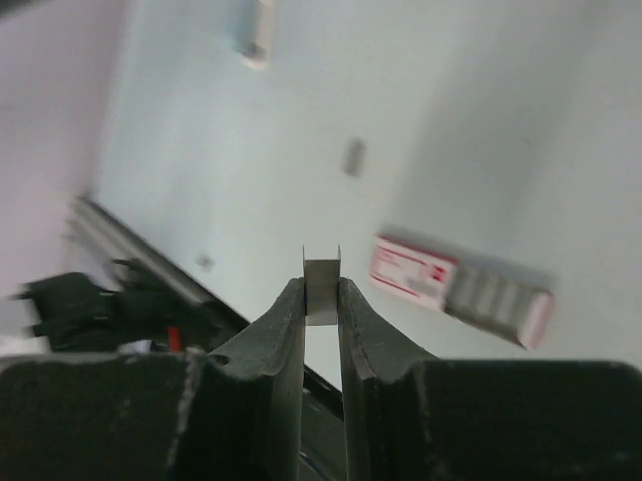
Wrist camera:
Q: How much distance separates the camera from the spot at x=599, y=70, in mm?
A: It's about 231mm away.
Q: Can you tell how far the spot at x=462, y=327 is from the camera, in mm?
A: Depth: 284mm.
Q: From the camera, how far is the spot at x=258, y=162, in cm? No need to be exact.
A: That's 40cm.
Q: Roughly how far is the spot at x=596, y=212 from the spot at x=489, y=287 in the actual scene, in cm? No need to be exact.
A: Just about 8cm.
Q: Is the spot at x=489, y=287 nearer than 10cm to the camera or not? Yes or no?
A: No.
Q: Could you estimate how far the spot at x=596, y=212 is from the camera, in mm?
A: Close to 235mm.
